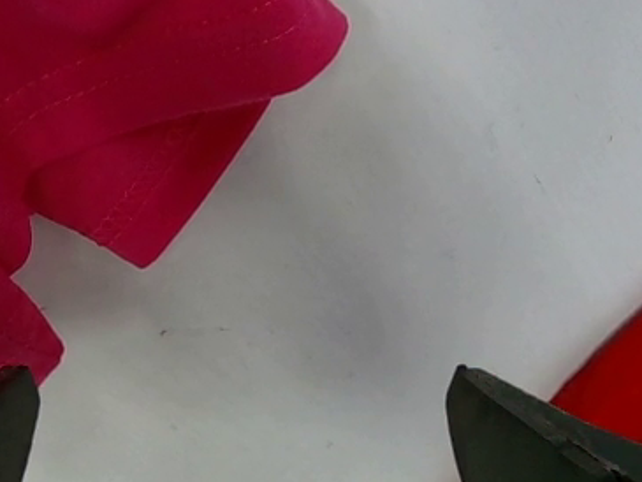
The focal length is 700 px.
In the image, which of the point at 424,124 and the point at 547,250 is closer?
the point at 424,124

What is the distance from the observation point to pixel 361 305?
21.7cm

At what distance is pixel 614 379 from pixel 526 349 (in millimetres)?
33

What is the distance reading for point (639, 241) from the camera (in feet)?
0.774

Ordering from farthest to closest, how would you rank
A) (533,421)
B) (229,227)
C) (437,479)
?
1. (437,479)
2. (229,227)
3. (533,421)

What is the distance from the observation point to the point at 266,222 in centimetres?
19.7

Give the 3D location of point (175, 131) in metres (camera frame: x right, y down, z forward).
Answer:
(-0.037, -0.027, 0.172)

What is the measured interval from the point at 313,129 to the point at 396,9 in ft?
0.118

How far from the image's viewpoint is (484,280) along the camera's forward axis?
22.6 centimetres

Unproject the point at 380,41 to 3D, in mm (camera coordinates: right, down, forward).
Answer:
(15, -51, 184)

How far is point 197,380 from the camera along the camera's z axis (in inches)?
8.39

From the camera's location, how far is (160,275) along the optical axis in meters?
0.195

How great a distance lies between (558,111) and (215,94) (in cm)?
10.3

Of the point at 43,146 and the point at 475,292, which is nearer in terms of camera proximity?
the point at 43,146

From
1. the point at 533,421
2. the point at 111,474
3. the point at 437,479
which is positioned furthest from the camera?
the point at 437,479

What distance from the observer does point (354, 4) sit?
0.585 feet

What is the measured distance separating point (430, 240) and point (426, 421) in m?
0.071

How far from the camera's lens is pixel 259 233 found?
198mm

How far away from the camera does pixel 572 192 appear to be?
221 mm

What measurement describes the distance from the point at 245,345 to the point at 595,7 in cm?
13.5

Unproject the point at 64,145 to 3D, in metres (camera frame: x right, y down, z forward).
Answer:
(-0.062, -0.023, 0.163)

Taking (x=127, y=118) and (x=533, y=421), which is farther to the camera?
(x=127, y=118)

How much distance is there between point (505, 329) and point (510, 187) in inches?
2.01
